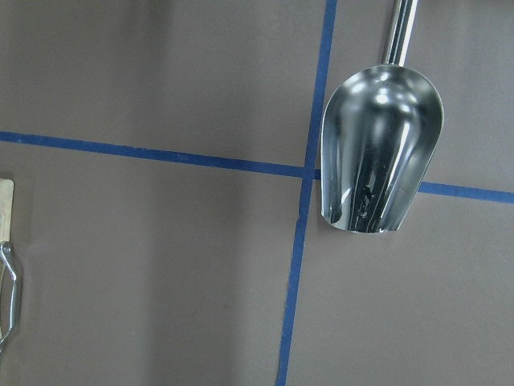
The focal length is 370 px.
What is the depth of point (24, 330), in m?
0.377
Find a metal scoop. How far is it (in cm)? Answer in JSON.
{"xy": [382, 120], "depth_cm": 31.2}
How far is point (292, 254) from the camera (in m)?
0.355
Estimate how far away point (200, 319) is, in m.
0.364
